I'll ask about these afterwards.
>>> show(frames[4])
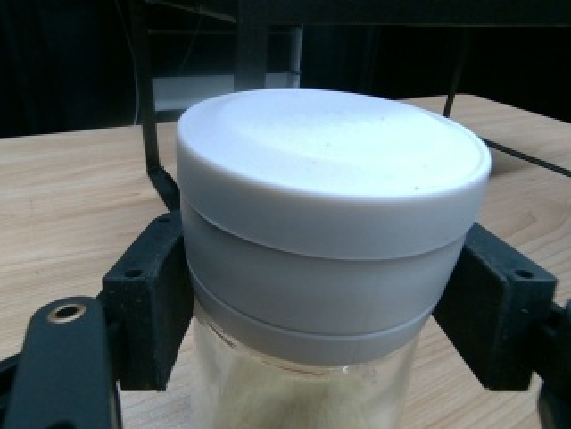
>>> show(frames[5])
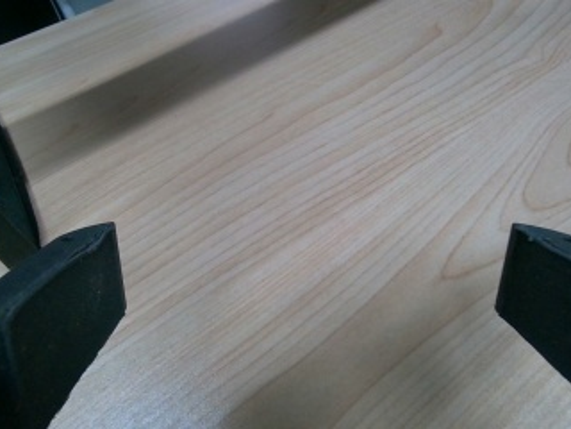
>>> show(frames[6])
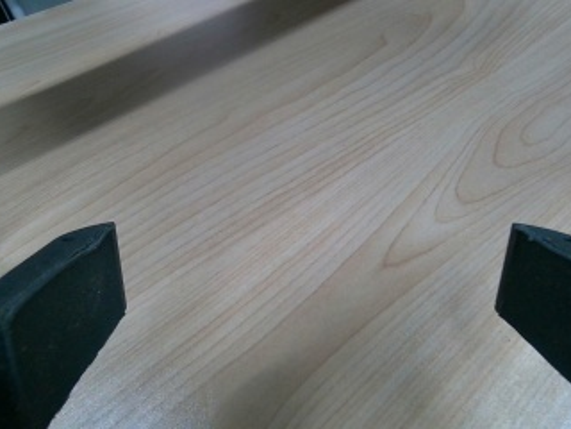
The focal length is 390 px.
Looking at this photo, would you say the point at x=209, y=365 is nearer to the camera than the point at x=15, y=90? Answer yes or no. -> Yes
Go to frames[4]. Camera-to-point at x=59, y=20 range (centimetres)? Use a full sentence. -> Looking through the camera, the point at x=59, y=20 is about 148.2 centimeters away.
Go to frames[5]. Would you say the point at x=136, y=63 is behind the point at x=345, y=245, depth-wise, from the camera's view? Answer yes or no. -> Yes
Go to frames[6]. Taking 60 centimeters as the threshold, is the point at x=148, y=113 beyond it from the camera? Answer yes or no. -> No
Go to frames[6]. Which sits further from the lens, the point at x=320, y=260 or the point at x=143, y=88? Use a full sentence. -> Given the point at x=143, y=88 and the point at x=320, y=260, the farther one from the lens is the point at x=143, y=88.
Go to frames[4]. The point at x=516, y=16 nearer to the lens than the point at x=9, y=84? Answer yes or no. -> Yes
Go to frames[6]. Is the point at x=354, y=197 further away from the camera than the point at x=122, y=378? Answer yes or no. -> Yes
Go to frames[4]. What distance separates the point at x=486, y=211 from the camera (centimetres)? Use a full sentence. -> The scene depth at the point at x=486, y=211 is 28.7 centimeters.
